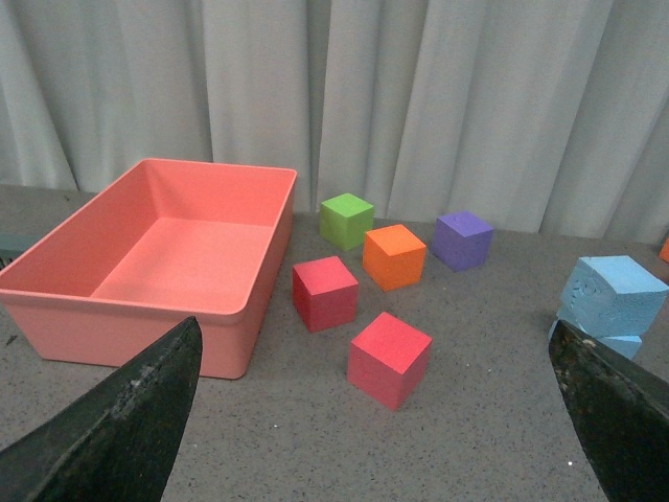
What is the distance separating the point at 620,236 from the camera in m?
0.728

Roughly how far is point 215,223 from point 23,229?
0.292m

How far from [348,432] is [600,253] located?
55.2 cm

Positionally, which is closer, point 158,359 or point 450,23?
point 158,359

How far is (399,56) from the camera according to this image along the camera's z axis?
0.604 m

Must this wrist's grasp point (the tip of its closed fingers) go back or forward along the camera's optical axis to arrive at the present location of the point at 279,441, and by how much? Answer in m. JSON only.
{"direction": "forward", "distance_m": 0.266}

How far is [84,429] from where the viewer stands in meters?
0.064

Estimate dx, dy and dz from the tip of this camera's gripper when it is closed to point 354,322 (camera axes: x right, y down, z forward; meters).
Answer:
(0.015, 0.060, 0.403)

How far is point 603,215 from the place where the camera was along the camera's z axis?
686mm

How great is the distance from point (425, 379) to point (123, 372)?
399 mm

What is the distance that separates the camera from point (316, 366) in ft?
1.457

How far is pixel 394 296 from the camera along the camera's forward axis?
1.814ft

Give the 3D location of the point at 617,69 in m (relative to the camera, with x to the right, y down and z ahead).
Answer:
(0.400, -0.265, 0.584)

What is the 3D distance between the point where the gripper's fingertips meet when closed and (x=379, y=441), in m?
0.311

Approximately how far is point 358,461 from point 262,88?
1.719 ft

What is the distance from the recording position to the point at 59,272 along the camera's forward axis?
1.490 ft

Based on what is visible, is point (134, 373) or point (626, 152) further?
point (626, 152)

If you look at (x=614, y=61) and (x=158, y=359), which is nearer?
(x=158, y=359)

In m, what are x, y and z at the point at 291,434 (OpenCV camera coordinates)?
(-0.039, 0.160, 0.375)

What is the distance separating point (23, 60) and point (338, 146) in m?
0.502

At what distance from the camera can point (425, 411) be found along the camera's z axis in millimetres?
403

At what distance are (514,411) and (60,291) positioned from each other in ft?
1.633

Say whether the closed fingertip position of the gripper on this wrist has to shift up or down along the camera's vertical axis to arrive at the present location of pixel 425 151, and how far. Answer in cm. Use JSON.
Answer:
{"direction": "up", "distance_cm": 18.3}

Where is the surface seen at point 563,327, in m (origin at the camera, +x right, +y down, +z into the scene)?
(0.053, 0.016, 0.096)

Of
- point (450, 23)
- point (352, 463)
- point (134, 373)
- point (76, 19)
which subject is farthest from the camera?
point (76, 19)

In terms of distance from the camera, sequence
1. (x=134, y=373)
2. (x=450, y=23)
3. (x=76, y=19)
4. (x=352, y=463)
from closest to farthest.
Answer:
(x=134, y=373), (x=352, y=463), (x=450, y=23), (x=76, y=19)

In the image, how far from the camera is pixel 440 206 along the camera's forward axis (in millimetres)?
706
